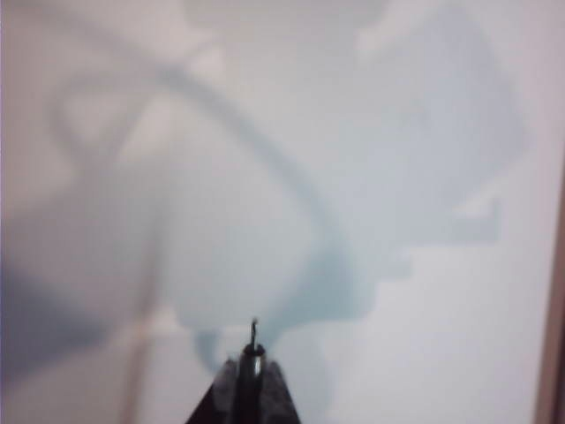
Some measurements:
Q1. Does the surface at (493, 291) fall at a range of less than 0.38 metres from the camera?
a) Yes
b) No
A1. a)

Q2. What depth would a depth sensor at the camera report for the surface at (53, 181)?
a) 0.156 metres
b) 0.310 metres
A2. a)

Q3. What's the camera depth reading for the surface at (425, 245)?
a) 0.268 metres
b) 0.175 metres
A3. b)

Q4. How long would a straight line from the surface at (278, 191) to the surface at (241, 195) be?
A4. 0.015 metres

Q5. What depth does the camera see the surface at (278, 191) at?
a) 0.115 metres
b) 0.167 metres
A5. b)

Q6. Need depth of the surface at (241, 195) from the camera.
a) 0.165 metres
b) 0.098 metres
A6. a)

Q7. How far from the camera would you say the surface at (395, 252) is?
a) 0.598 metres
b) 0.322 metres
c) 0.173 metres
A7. c)

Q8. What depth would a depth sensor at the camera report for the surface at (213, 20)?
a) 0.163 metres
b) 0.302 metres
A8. a)

